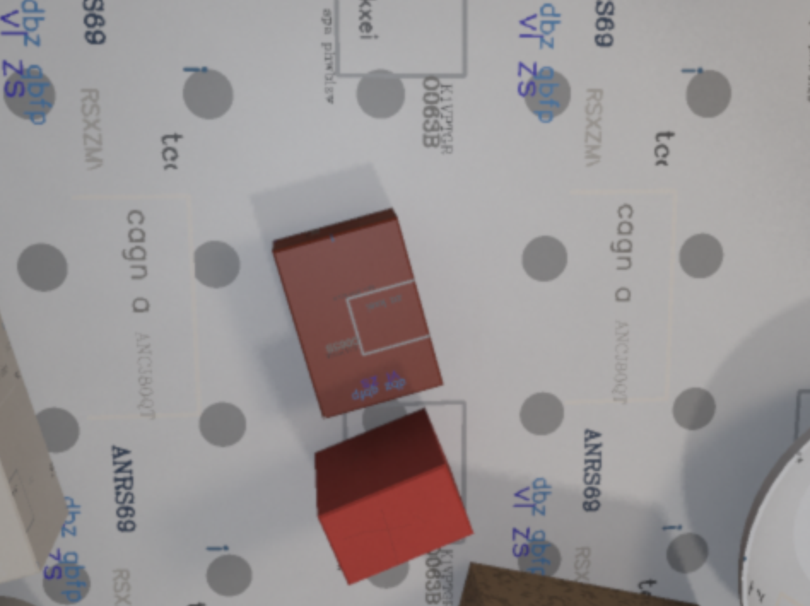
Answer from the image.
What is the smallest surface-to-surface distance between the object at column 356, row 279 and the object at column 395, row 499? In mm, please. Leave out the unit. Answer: 12
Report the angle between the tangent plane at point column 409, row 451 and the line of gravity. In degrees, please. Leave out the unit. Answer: 0
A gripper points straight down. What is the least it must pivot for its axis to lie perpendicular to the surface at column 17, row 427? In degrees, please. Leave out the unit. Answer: 90
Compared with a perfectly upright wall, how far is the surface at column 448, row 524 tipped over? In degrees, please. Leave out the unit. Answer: 90
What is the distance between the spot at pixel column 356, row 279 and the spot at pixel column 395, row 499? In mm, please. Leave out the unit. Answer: 71
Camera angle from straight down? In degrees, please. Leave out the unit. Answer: 12
